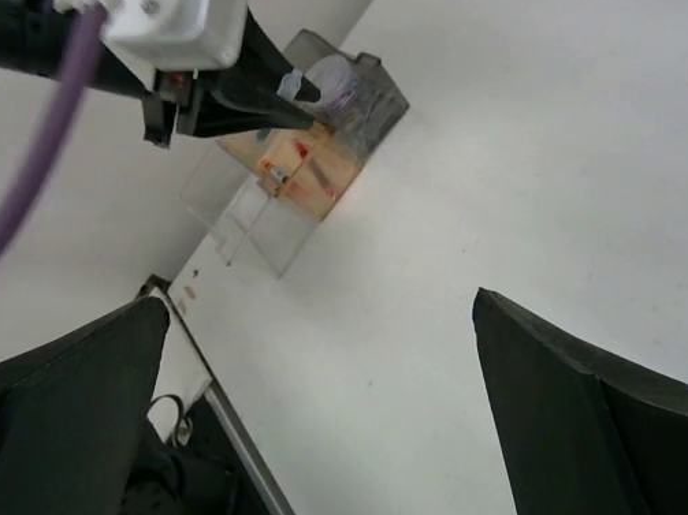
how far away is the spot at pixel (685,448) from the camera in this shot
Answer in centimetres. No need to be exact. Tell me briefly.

Around 6 cm.

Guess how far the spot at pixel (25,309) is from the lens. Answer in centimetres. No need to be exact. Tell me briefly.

Depth: 64 cm.

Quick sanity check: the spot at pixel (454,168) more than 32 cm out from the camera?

yes

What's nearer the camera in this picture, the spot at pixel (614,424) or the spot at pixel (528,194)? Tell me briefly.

Going with the spot at pixel (614,424).

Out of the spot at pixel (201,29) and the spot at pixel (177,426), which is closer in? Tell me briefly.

Looks like the spot at pixel (201,29).

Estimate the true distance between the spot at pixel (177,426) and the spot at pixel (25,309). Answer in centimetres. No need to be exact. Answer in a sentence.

My estimate is 25 cm.

